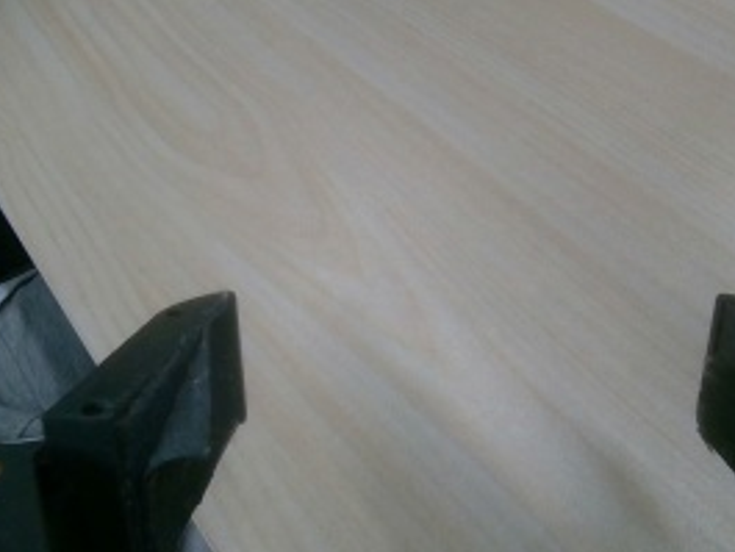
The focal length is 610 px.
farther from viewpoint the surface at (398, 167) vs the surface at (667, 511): The surface at (398, 167)
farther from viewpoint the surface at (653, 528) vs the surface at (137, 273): The surface at (137, 273)
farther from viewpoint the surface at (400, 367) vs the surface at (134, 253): The surface at (134, 253)
